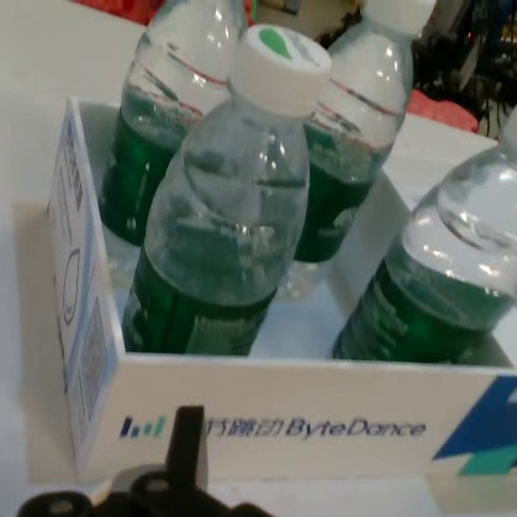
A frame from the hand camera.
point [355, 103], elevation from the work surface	5.4 inches
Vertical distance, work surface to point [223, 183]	5.7 inches
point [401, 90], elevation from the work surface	5.7 inches
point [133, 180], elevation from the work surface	2.9 inches
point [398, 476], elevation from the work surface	0.0 inches
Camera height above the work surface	11.1 inches
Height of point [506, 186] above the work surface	6.3 inches
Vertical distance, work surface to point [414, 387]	2.8 inches
